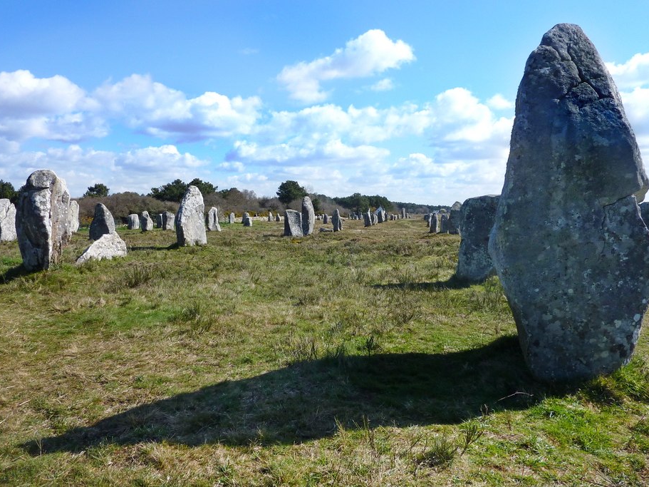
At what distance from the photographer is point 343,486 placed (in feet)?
9.95

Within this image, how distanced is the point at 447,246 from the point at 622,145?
14352 mm

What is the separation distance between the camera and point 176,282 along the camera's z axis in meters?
9.80

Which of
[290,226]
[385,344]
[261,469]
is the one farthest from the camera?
[290,226]

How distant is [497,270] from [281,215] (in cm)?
5205

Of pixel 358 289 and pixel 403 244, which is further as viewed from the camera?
pixel 403 244

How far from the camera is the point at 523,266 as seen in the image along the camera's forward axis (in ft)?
15.3

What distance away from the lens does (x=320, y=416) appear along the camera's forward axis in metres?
4.06

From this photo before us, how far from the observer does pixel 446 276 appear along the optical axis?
1144 cm

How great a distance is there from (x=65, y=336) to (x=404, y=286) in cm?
641

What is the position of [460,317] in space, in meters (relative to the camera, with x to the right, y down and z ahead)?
(2.23, 1.21, 7.49)

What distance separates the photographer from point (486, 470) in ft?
10.6

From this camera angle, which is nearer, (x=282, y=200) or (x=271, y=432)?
(x=271, y=432)

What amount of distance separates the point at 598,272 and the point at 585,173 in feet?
3.23

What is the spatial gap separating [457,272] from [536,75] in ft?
21.5

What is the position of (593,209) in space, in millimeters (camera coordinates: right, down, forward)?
(2646, -329, 4517)

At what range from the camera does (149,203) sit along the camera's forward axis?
4689 cm

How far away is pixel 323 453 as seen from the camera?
3.44 meters

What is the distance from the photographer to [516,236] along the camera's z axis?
4684 mm

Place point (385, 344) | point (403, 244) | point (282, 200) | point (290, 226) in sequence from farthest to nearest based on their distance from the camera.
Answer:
point (282, 200)
point (290, 226)
point (403, 244)
point (385, 344)

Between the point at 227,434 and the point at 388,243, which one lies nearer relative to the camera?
the point at 227,434

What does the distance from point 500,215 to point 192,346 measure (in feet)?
13.6

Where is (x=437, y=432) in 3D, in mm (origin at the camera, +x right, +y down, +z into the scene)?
(932, 1555, 3763)
